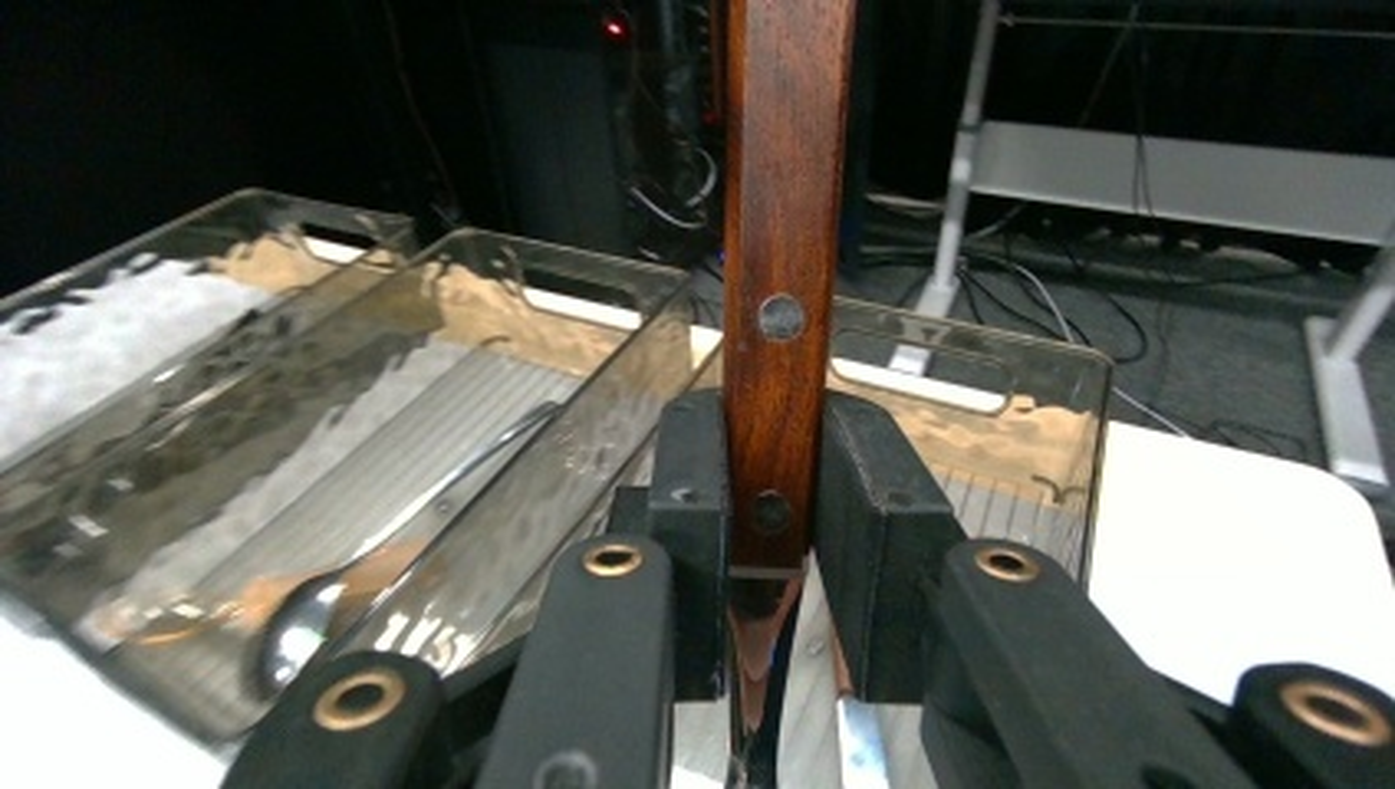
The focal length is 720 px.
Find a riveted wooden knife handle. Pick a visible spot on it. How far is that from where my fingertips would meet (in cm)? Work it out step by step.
Where the fingertips would meet: at (753, 436), depth ~ 11.2 cm
Riveted wooden knife handle: at (787, 34), depth ~ 7.7 cm
Forward = object depth - fingertip depth = 7.7 - 11.2 = -3.5 cm
Right of the fingertips ~ 0.1 cm
Down from the fingertips ~ -4.6 cm
Distance = sqrt(forward**2 + right**2 + down**2) = sqrt((-3.5)**2 + 0.1**2 + (-4.6)**2) = 5.8 cm
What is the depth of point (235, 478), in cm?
32.6
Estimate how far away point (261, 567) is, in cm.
32.5
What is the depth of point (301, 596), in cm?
29.0
